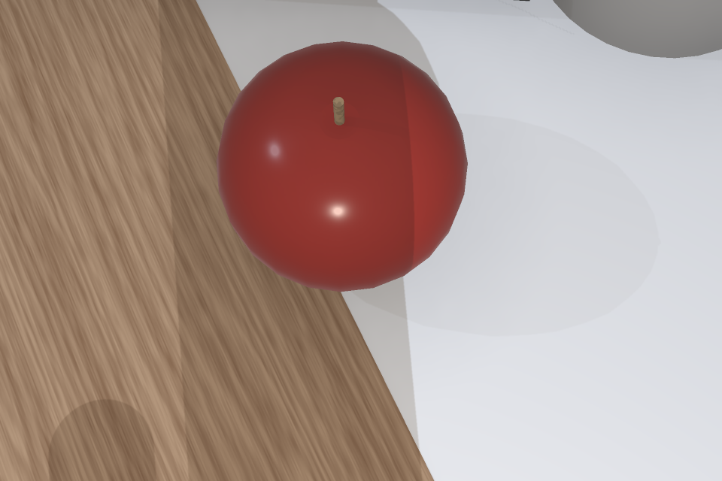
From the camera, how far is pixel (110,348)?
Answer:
247 millimeters, roughly.
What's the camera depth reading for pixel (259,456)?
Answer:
About 238 millimeters from the camera.
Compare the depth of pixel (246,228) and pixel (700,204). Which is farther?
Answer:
That would be pixel (700,204).
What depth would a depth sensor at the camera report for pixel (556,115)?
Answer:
Approximately 268 millimeters.
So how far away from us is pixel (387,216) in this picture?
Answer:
I'd say 201 millimeters.
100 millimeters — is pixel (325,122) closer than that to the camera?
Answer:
No.
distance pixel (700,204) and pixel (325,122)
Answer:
131 millimeters
